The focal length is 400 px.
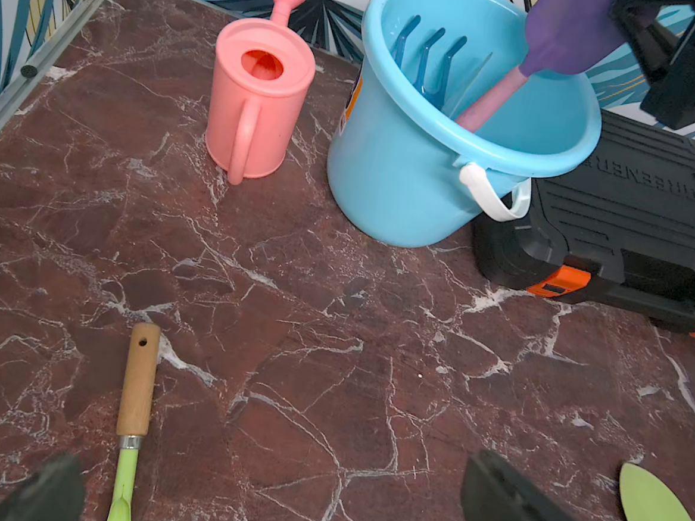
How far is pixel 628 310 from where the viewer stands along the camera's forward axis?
22.71 inches

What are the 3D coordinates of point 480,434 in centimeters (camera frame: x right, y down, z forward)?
(12.0, 15.4, 41.8)

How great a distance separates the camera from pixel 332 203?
46.5 centimetres

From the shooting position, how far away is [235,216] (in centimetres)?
40.8

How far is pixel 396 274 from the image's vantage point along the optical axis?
458 millimetres

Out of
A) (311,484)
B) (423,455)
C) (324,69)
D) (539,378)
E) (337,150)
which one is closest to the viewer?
(311,484)

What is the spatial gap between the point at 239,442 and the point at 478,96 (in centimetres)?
41.0

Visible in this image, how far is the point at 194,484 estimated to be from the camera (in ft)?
0.98

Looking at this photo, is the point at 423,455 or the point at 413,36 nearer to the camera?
the point at 423,455

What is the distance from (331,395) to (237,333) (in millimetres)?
100

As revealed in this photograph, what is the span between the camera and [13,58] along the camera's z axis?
1.335ft

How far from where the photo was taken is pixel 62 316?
30.2 cm

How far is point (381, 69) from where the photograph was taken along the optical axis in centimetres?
30.4

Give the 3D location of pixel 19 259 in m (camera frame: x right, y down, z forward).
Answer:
(-0.286, 0.000, 0.303)

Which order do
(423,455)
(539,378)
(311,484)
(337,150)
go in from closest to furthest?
(311,484)
(423,455)
(337,150)
(539,378)

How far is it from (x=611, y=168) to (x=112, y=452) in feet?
2.04

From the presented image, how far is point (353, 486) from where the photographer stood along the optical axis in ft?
1.14

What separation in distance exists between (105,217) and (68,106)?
0.14 m

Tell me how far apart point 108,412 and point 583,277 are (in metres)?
0.47

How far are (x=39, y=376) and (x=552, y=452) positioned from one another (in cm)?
47.1

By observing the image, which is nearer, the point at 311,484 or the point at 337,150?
the point at 311,484

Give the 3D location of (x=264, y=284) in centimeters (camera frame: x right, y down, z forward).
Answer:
(-8.4, 2.2, 39.0)

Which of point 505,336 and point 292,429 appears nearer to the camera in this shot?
point 292,429
